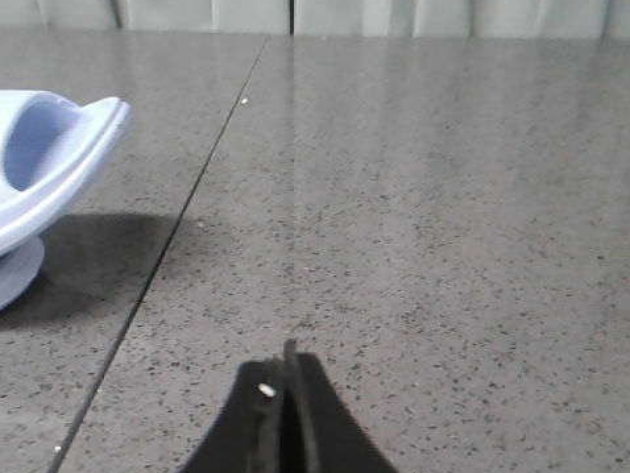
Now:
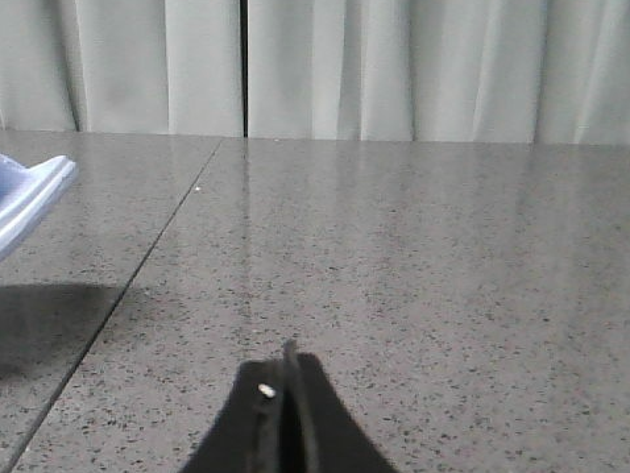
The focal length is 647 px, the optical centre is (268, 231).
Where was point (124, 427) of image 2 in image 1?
[187, 369]
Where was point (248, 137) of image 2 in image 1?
[294, 35]
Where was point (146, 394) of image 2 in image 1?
[206, 335]
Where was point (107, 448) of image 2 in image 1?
[172, 391]
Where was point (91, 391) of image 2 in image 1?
[154, 331]
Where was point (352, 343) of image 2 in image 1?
[403, 282]
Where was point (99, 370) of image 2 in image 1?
[160, 309]
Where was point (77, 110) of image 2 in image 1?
[117, 6]
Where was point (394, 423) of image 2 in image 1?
[444, 370]
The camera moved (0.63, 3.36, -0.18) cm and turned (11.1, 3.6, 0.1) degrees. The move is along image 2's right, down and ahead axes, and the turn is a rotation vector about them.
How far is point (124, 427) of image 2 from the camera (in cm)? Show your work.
In image 1: (187, 369)
Lens distortion: small
With the camera's turn undone = (187, 369) rotated by (-11.1, -3.6, -0.1) degrees = (139, 510)
Shift in y = 510 − 427 = 83 px
Pixels from centre = 510 − 231 = 279 px
Depth = (focal length × move down − pixels from centre × move ahead) / shift = (647 × 3.36 − 279 × (-0.18)) / 83 = (2173.92 − (-50.22)) / 83 = 2224.14 / 83 = 26.8 cm
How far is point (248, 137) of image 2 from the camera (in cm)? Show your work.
In image 1: (294, 35)
Lens distortion: small
With the camera's turn undone = (294, 35) rotated by (-11.1, -3.6, -0.1) degrees = (253, 166)
Shift in y = 166 − 137 = 29 px
Pixels from centre = 166 − 231 = -65 px
Depth = (focal length × move down − pixels from centre × move ahead) / shift = (647 × 3.36 − (-65) × (-0.18)) / 29 = (2173.92 − 11.7) / 29 = 2162.22 / 29 = 74.6 cm
